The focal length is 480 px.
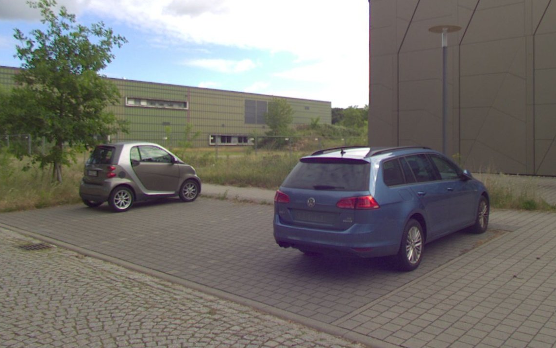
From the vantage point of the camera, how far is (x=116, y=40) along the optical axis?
14370 millimetres

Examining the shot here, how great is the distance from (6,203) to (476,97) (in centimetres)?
1562

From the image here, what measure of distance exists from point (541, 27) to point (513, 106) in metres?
2.81

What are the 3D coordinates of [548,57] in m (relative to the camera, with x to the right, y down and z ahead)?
(9.42, -3.91, 16.08)

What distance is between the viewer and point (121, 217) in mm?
10932

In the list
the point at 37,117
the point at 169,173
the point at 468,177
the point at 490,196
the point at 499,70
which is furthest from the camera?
the point at 499,70

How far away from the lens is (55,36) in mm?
13953

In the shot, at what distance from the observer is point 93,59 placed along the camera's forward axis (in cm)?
1421

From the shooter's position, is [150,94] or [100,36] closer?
[100,36]

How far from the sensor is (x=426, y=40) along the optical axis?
759 inches

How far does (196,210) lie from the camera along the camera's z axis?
37.4ft

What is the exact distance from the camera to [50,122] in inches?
504

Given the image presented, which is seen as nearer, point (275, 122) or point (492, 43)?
point (492, 43)

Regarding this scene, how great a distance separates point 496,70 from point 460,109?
1947 mm

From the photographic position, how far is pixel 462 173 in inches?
292

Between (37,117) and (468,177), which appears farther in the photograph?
(37,117)

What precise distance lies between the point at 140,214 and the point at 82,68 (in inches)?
244

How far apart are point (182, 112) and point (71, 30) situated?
64.7m

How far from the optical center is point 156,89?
74682 mm

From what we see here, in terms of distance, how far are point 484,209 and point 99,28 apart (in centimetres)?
1151

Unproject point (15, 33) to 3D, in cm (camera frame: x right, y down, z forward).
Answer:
(-718, -375, 1345)

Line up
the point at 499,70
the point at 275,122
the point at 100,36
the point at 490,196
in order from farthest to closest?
the point at 275,122, the point at 499,70, the point at 100,36, the point at 490,196

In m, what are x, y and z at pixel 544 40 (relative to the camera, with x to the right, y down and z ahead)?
(9.33, -4.51, 16.14)
